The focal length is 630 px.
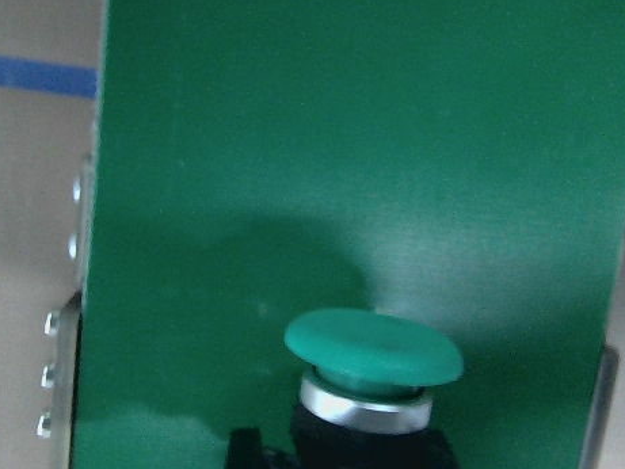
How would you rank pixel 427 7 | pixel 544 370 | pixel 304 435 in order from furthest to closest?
pixel 544 370
pixel 427 7
pixel 304 435

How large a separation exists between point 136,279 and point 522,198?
107mm

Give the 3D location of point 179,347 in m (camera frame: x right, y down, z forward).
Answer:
(-0.035, 0.030, 0.166)

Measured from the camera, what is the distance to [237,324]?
0.17 metres

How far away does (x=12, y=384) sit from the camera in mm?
231

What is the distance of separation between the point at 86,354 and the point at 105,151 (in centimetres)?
5.3

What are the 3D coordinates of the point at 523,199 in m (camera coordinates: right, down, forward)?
(0.059, -0.010, 0.175)

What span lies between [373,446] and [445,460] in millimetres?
18

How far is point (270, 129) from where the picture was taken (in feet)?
0.53

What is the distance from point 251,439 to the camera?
149 millimetres

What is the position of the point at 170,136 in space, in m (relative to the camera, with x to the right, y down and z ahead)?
(-0.036, -0.025, 0.157)

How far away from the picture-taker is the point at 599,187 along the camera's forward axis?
17.9 centimetres

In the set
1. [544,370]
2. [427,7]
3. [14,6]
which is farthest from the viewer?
[14,6]

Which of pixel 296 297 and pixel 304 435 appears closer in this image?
pixel 304 435

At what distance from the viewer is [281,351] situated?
0.561 feet

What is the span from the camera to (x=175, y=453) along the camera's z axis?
171mm

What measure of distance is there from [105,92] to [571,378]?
15.3 cm

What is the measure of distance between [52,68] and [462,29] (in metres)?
0.14

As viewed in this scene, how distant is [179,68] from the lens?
0.506 feet

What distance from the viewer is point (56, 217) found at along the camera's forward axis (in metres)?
0.22

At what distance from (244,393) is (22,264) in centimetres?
10.7

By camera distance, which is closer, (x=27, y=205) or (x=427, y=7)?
(x=427, y=7)
